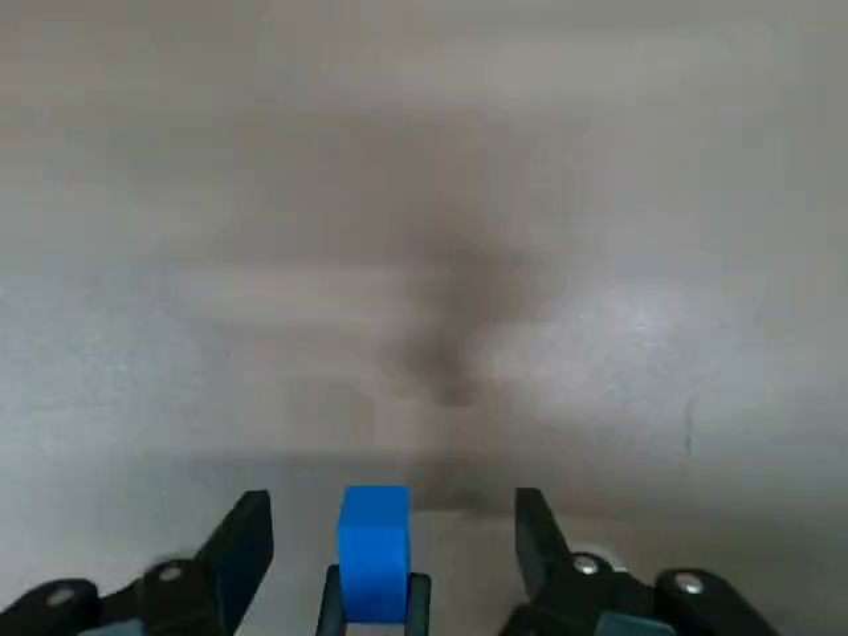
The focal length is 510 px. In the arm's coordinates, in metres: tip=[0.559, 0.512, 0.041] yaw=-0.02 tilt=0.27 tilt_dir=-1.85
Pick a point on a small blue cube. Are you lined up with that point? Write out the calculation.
Small blue cube: pixel (372, 530)
Going straight down, the gripper lands at: (397, 499)
Gap right in the image ≈ -0.003 m
Gap up in the image ≈ 0.010 m (measured parallel to the ground, though from here the point appears below the landing spot)
Image right, in the arm's axes = (cos(yaw), sin(yaw)) = (cos(-0.02), sin(-0.02)) = (1.000, -0.020)
Image up, in the arm's axes = (-sin(yaw), cos(yaw)) = (0.020, 1.000)
Move = gap right × image right + gap up × image up = -0.003 × (1.000, -0.020) + 0.010 × (0.020, 1.000) = (-0.003, 0.010) m
New position = tip + move = (0.559, 0.512) + (-0.003, 0.010) = (0.556, 0.522) m
Distance to move = √((-0.003)² + 0.010²) = 0.010 m
Lined up (within 0.02 m)? 0.010 < 0.02, so yes
